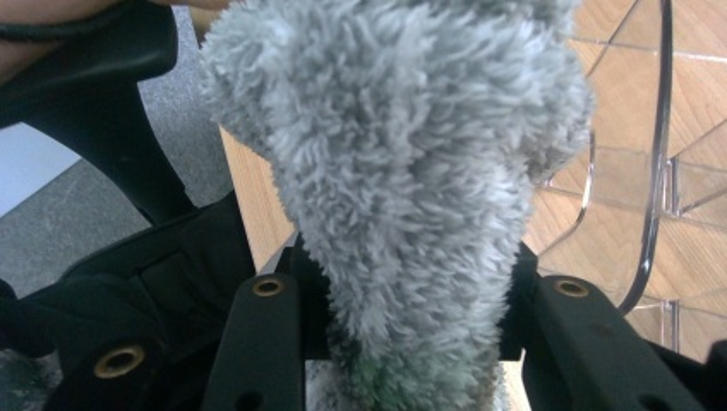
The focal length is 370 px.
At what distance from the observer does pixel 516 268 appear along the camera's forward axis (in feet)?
0.249

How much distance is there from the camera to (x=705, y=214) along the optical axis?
9.13 inches

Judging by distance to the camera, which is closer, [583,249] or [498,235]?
[498,235]

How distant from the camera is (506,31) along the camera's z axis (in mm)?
58

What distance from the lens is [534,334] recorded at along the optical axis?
2.78 inches

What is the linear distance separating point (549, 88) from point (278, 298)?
59 millimetres

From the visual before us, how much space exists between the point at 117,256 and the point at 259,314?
461 mm

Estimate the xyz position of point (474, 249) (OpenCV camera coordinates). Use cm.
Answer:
(2.0, 0.8, 6.7)

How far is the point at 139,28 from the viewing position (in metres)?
0.279

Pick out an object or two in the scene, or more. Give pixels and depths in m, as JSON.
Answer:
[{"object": "fluffy grey sock", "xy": [403, 172], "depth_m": 0.062}]

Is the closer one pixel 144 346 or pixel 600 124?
pixel 144 346

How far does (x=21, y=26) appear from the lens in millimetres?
230

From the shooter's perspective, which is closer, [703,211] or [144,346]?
[144,346]

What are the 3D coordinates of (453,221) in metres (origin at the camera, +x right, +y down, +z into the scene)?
(0.016, 0.003, 0.064)

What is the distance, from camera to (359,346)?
74 millimetres

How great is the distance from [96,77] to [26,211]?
3.344ft

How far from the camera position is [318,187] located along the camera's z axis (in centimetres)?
6.5

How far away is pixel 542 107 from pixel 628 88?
276 millimetres
